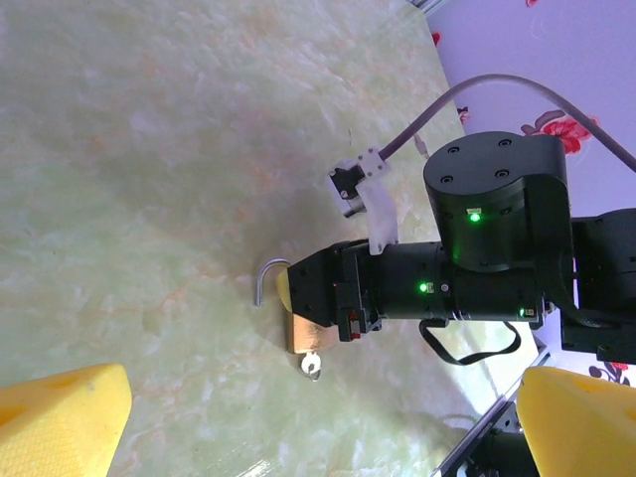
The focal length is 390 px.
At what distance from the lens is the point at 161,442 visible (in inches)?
10.08

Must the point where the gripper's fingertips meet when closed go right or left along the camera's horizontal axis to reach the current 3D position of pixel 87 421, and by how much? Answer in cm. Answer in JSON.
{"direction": "left", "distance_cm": 4.8}

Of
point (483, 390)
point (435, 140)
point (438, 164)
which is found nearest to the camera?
point (438, 164)

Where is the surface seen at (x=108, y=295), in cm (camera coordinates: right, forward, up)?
(-14.0, 25.9, -3.8)

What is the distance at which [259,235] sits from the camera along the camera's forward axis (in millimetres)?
357

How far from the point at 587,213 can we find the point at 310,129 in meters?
0.53

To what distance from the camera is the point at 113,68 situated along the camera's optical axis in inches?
12.00

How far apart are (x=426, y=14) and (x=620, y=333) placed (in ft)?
2.64

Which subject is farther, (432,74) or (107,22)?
(432,74)

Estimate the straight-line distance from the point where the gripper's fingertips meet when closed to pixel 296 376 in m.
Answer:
0.26

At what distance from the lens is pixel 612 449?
0.07m

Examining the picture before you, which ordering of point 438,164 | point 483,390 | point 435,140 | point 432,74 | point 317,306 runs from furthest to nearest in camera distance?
1. point 432,74
2. point 435,140
3. point 483,390
4. point 317,306
5. point 438,164

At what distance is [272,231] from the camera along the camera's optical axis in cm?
36.8

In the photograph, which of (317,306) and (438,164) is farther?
(317,306)

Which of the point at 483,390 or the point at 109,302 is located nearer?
the point at 109,302

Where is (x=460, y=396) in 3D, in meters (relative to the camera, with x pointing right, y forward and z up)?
(0.185, 0.504, -0.205)

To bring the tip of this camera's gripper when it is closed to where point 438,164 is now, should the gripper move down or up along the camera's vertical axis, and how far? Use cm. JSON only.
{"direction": "up", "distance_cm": 7.2}

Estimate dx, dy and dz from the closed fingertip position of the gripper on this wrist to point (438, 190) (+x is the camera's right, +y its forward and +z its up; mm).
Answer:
(62, 110, 55)

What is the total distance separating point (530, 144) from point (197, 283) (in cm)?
24.4

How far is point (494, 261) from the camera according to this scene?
0.22 meters

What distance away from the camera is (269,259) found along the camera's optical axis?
0.36 metres

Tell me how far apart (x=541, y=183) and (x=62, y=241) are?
0.28 m

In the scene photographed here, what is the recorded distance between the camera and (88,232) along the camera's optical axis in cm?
26.1

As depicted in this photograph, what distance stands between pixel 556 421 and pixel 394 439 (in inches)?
14.37

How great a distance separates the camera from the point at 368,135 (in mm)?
522

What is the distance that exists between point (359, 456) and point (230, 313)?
0.19 meters

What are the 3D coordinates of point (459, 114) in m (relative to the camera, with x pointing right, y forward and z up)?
(0.292, 0.802, 0.254)
